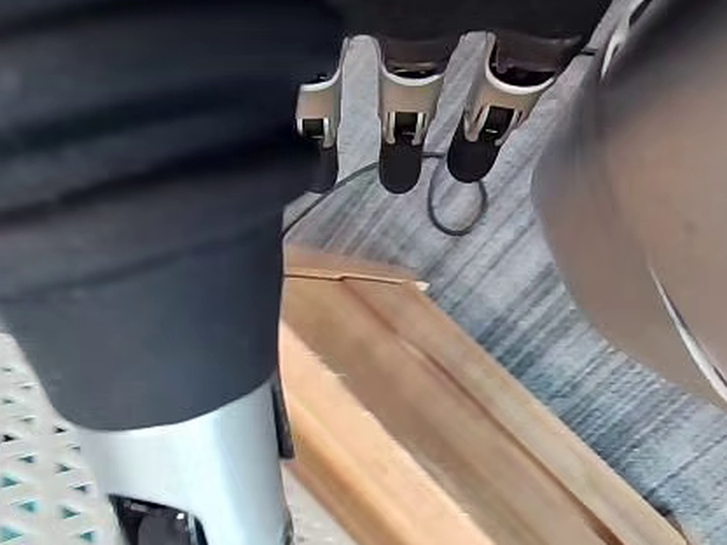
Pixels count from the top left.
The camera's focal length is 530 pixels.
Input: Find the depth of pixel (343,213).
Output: about 66.6 centimeters
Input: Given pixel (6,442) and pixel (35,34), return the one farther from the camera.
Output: pixel (6,442)
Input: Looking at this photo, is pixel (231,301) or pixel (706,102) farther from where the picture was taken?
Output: pixel (706,102)
